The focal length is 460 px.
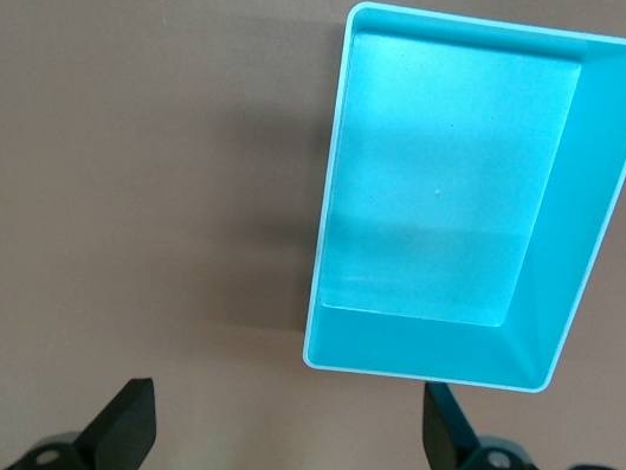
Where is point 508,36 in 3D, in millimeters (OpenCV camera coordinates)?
(161, -164, 369)

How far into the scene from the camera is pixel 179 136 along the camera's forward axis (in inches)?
18.27

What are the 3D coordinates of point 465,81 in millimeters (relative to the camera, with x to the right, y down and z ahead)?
(147, -148, 433)

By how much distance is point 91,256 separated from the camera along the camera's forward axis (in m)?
0.517

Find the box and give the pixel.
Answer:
(601,225)

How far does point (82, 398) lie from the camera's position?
59.2 centimetres

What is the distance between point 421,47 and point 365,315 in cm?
28.9

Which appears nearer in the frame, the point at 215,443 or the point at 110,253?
the point at 110,253

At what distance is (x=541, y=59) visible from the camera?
0.424 m

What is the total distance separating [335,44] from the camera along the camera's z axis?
426mm

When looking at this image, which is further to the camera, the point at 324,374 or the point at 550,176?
the point at 324,374

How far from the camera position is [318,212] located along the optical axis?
488mm

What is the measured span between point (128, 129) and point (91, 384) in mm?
332

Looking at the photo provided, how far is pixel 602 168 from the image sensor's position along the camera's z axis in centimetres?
38.2

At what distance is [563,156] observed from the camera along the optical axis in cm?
44.2

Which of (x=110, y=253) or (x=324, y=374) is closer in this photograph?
(x=110, y=253)

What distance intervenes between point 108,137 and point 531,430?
61.8 centimetres

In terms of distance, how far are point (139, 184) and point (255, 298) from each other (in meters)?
0.178
